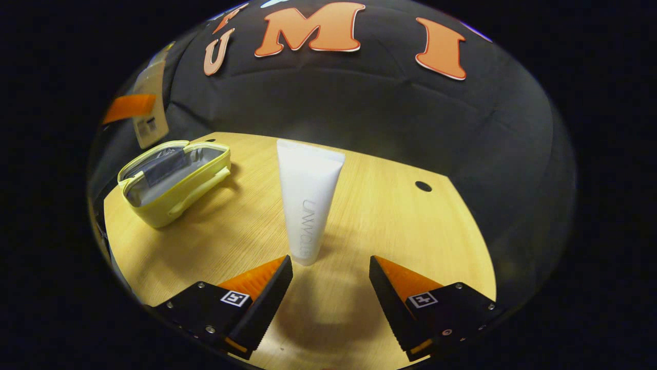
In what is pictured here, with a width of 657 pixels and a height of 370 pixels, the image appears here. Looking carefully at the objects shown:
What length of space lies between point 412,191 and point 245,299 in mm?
422

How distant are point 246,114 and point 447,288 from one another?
761 millimetres

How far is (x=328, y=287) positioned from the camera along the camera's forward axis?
17.4 cm

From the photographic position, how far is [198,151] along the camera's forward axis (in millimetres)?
351

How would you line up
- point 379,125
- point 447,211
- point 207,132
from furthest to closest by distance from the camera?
1. point 207,132
2. point 379,125
3. point 447,211

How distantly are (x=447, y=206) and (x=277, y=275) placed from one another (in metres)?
0.421

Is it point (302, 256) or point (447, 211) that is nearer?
point (302, 256)

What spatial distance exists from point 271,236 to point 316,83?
482 mm

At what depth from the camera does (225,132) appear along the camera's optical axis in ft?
2.096

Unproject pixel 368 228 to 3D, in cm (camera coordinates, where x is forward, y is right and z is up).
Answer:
(27.3, 6.6, -7.5)

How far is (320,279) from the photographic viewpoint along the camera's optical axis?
0.600 ft

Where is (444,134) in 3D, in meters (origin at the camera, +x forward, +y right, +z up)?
(0.396, 0.355, 0.198)

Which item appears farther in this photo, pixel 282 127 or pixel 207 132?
pixel 207 132

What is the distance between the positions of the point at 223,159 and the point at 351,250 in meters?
0.312

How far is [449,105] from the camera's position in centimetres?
32.3

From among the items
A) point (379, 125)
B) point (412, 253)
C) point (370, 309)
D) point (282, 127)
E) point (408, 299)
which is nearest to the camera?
point (408, 299)

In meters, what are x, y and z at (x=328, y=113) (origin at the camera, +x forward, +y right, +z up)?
(0.473, -0.006, 0.278)

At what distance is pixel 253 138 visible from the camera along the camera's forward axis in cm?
58.2

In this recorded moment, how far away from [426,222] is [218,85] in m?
0.927

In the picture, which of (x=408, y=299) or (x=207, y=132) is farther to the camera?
(x=207, y=132)

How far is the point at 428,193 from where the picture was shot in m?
0.387

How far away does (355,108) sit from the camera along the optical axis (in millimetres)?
437

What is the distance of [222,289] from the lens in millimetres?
66
